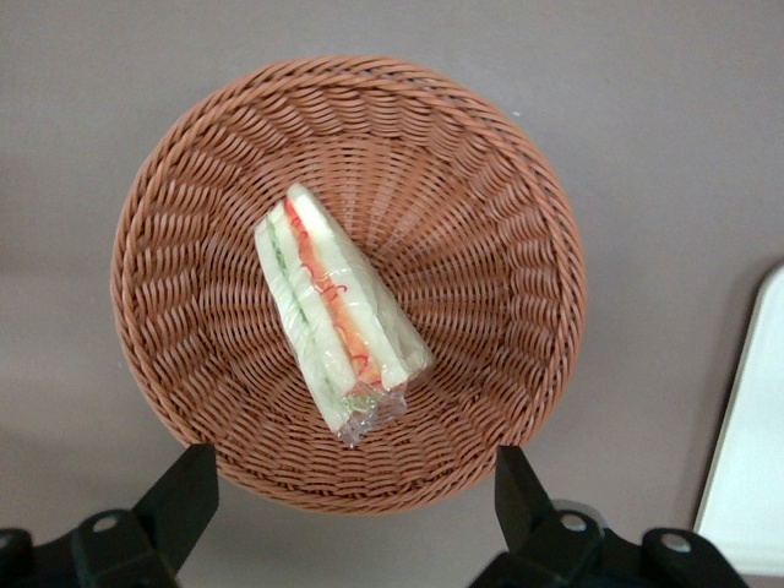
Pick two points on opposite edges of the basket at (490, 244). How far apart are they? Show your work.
True span: about 28.4 cm
Opposite edges: (165, 137), (533, 431)
Apparent span = sqrt((533 - 165)^2 + (431 - 137)^2) = 471 px
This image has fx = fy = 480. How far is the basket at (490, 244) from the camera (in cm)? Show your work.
Depth = focal length * true span / apparent span = 480 * 28.4 / 471 = 28.9 cm
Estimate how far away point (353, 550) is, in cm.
40.4
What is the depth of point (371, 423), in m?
0.228
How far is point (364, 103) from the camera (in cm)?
27.6
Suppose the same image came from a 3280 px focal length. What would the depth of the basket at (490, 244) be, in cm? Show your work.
Depth = focal length * true span / apparent span = 3280 * 28.4 / 471 = 197.8 cm
